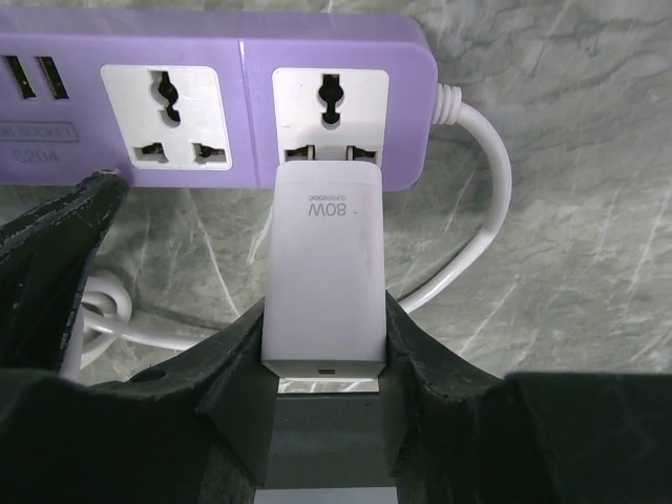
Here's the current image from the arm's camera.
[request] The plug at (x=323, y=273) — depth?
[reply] About 0.106 m
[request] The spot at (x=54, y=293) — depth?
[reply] About 0.132 m
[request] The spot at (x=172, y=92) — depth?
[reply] About 0.125 m
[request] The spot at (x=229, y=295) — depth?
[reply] About 0.212 m
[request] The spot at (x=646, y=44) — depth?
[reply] About 0.144 m
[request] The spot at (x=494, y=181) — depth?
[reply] About 0.167 m
